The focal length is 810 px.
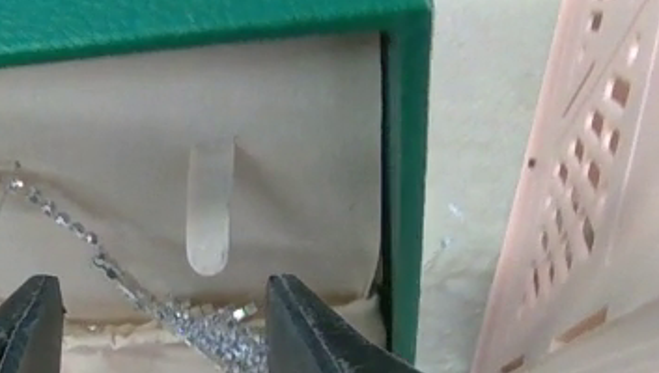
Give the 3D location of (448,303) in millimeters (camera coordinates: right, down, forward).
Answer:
(40, 41, 299)

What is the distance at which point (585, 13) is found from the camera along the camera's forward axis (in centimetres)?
27.5

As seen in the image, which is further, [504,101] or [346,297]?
[504,101]

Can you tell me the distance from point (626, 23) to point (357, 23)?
12.6 cm

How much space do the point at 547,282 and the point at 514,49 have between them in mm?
141

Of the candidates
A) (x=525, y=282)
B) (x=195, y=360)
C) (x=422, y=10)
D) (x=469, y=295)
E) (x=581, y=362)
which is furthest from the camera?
(x=469, y=295)

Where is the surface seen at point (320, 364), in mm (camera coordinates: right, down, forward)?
(-1, 22, 100)

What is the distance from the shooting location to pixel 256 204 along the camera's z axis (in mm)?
154

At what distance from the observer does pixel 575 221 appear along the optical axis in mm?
187

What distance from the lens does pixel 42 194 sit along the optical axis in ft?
0.482

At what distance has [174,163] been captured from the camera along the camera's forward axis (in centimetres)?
14.2

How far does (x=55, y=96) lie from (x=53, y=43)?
1.39 inches

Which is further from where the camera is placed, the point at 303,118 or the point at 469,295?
the point at 469,295

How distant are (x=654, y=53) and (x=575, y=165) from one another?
0.053 metres

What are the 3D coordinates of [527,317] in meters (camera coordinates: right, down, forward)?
(0.049, 0.034, 0.219)

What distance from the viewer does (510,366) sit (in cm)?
23.1

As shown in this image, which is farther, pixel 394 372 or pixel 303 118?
pixel 303 118

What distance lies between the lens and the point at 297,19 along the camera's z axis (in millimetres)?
89

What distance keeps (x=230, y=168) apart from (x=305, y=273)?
4.4cm

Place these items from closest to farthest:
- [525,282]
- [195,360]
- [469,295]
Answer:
1. [195,360]
2. [525,282]
3. [469,295]

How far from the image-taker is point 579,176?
0.199m

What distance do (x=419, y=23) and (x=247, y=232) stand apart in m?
0.082

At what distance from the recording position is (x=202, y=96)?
0.126m
